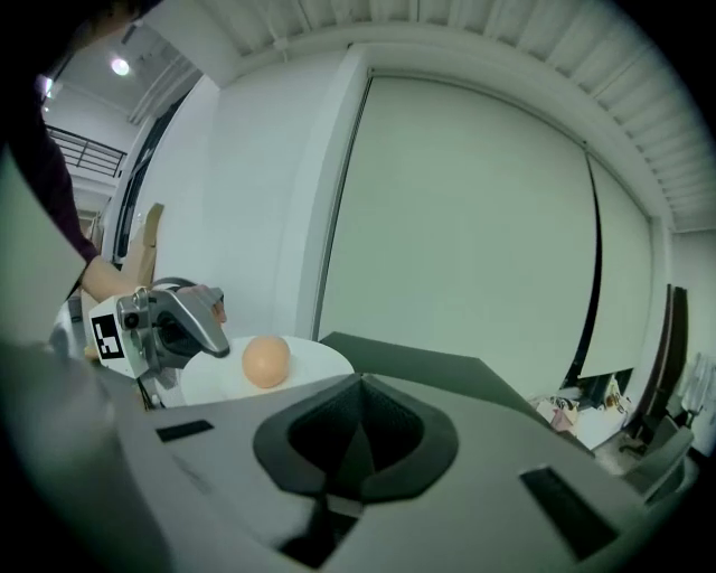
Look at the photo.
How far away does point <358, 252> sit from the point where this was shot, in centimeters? Around 73.8 cm.
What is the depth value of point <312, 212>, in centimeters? I'd say 55.1 cm.
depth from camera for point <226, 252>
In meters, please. I'd say 0.649 m.
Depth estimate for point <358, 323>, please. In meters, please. 0.741 m.
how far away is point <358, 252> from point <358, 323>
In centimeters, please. Estimated: 31.8 cm.
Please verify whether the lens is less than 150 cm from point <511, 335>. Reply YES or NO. YES
